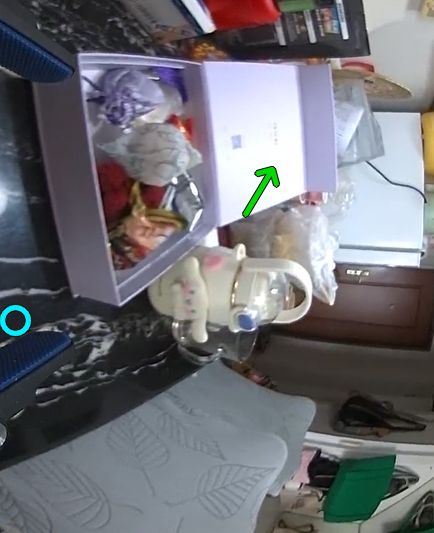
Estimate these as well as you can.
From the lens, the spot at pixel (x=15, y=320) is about 26.8 centimeters away.
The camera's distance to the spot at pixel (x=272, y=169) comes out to 53.0 centimeters.
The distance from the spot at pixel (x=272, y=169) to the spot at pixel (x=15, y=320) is 41.7 centimeters.
